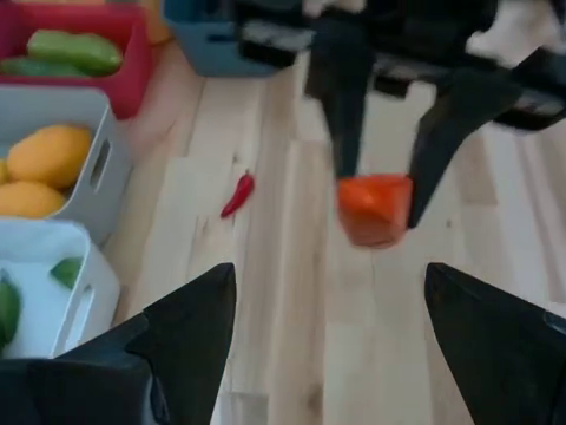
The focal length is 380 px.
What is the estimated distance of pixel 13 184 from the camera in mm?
355

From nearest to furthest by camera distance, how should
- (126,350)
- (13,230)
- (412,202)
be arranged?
(126,350) → (412,202) → (13,230)

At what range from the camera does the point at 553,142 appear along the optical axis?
0.422 m

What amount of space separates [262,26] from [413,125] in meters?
0.300

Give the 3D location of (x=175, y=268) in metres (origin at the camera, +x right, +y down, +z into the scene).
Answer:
(-0.101, 0.053, 0.362)

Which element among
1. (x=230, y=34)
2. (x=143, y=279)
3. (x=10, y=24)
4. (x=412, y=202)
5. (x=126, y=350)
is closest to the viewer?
(x=126, y=350)

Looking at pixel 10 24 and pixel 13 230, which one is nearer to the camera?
pixel 13 230

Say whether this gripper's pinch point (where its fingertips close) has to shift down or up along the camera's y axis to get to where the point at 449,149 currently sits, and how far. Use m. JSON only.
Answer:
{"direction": "up", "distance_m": 0.050}

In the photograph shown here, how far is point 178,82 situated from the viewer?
48.1cm

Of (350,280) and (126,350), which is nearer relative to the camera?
(126,350)

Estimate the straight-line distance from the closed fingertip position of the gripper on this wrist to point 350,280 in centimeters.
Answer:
25.1

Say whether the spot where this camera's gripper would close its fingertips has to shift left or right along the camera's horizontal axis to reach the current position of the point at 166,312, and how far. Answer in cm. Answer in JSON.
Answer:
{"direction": "left", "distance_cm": 3.7}

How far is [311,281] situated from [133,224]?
186 mm

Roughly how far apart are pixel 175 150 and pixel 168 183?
0.044m

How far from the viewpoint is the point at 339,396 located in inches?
12.01

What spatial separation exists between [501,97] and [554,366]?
0.146m

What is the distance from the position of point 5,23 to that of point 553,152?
0.654 m

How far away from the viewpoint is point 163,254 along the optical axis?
0.370 meters

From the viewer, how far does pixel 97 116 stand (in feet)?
1.255

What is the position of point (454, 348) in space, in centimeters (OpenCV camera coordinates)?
(4.1, 3.3, 8.9)

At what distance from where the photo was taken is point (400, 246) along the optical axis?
0.366m

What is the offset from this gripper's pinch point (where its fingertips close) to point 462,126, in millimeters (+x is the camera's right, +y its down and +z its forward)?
(71, -60, 67)

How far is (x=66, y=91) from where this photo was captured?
0.363 metres

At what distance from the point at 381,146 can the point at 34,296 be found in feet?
1.224

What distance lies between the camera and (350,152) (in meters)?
0.176

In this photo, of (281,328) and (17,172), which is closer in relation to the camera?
(281,328)

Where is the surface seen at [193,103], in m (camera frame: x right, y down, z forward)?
(-0.106, -0.131, 0.463)
